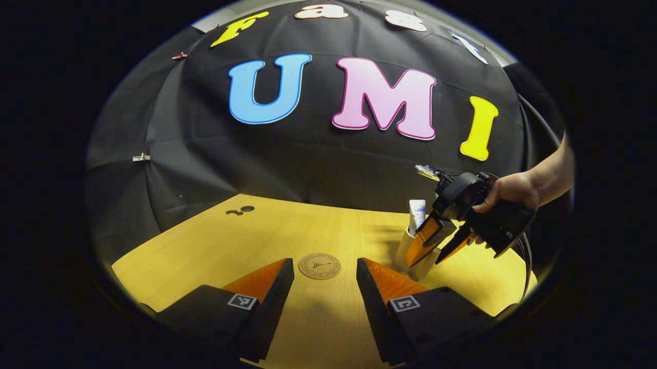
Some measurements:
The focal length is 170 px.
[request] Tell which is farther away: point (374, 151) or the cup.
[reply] Point (374, 151)
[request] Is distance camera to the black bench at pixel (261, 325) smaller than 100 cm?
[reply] This image doesn't seem to have a black bench in it.
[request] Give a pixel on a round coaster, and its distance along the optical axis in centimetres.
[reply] (320, 266), 30.0 cm
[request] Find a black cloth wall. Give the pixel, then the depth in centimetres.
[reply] (308, 169), 57.5 cm
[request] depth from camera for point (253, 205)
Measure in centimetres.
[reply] 56.2 cm
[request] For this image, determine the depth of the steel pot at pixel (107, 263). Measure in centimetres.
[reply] I can't spot any steel pot.
